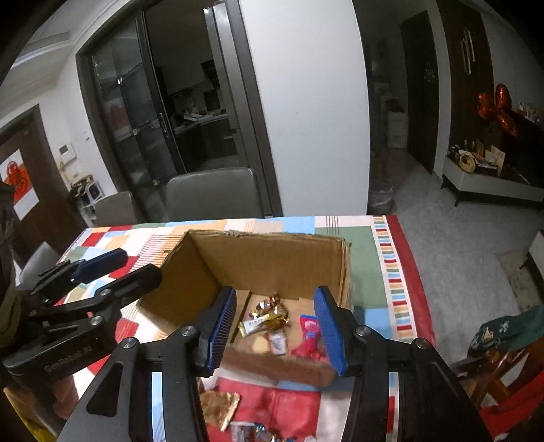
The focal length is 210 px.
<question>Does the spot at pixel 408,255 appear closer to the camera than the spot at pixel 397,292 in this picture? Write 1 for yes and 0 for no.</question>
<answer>0</answer>
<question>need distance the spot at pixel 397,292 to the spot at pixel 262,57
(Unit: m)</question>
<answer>Just about 1.198 m.</answer>
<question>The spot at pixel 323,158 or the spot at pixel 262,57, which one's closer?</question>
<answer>It looks like the spot at pixel 262,57 is nearer.</answer>
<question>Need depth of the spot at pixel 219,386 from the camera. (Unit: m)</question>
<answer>Around 0.251 m.</answer>
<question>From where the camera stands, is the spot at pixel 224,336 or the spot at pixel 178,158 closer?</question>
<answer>Going with the spot at pixel 224,336.</answer>
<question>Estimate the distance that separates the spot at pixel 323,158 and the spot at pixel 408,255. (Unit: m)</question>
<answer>~0.957 m</answer>
